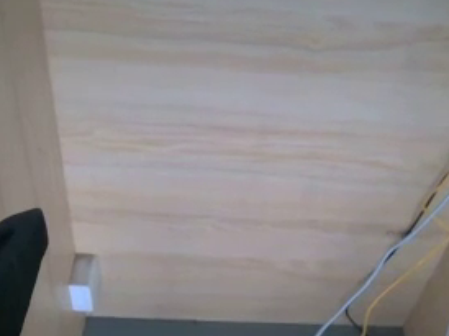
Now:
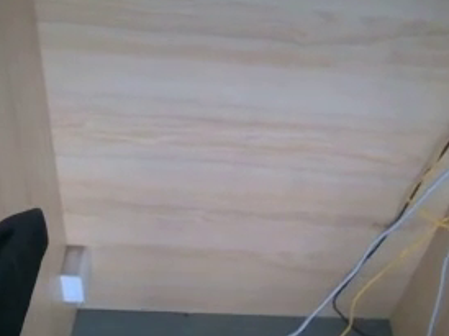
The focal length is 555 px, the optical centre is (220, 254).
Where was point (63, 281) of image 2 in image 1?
[71, 290]
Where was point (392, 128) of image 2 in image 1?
[408, 135]
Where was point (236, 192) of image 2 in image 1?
[248, 200]
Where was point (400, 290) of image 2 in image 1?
[415, 298]
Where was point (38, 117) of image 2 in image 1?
[46, 127]
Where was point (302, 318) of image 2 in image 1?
[315, 327]
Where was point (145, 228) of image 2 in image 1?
[154, 237]
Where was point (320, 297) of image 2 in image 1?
[333, 305]
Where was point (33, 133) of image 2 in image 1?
[41, 144]
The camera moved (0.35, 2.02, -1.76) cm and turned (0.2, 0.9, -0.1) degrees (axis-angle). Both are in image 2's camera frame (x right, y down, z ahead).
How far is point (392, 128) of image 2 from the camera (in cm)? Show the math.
Same point in image 1: (408, 135)
Lens distortion: small
With the camera's turn undone = (408, 135) rotated by (-0.2, -0.9, 0.1) degrees = (398, 138)
Shift in y = 138 - 128 = 10 px
Pixels from centre = 138 - 254 = -116 px
Depth = (focal length · move down - pixels from centre · move ahead) / shift = (555 · 2.02 - (-116) · (-1.76)) / 10 = (1121.1 - 204.16) / 10 = 916.94 / 10 = 91.7 cm
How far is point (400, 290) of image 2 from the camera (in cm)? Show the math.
Same point in image 1: (415, 298)
Lens distortion: small
With the camera's turn undone = (415, 298) rotated by (-0.2, -0.9, 0.1) degrees = (405, 300)
Shift in y = 300 - 290 = 10 px
Pixels from centre = 300 - 254 = 46 px
Depth = (focal length · move down - pixels from centre · move ahead) / shift = (555 · 2.02 - 46 · (-1.76)) / 10 = (1121.1 - (-80.96)) / 10 = 1202.06 / 10 = 120.2 cm
